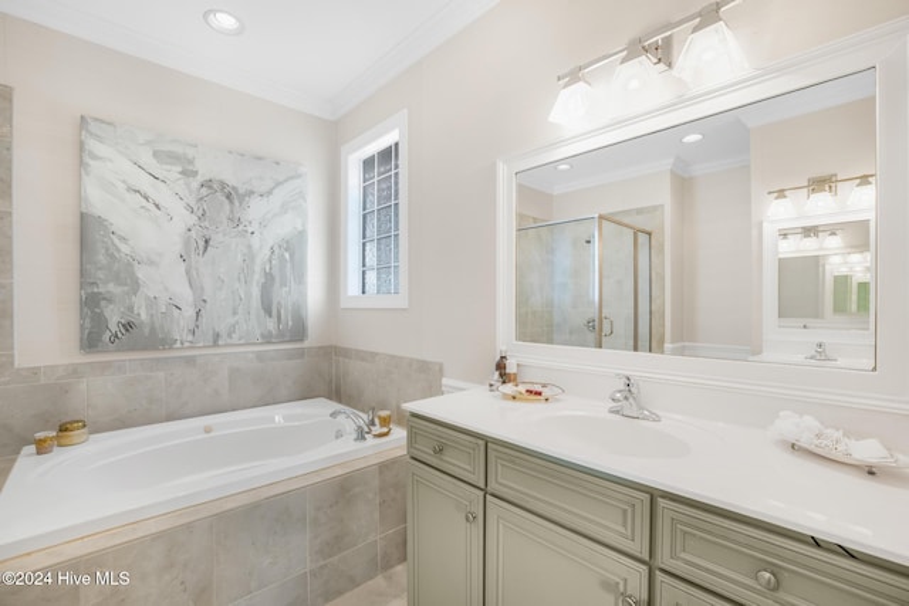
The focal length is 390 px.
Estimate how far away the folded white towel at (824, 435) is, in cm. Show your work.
Endpoints: (775, 419), (894, 461)
Real size ≈ 29.3 cm
Size in the image = √((894 − 775)² + (461 − 419)²) = 126 px
Distance from the camera = focal length × real size ÷ size in the image = 390 × 29.3 ÷ 126 = 90.7 cm
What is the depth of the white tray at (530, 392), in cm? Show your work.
Endpoints: (498, 390), (563, 392)
Real size ≈ 25.6 cm
Size in the image = √((563 − 498)² + (392 − 390)²) = 65 px
Distance from the camera = focal length × real size ÷ size in the image = 390 × 25.6 ÷ 65 = 153.6 cm
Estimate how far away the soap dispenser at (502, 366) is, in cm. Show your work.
Endpoints: (503, 349), (502, 383)
Real size ≈ 14.7 cm
Size in the image = √((503 − 502)² + (383 − 349)²) = 34 px
Distance from the camera = focal length × real size ÷ size in the image = 390 × 14.7 ÷ 34 = 168.6 cm
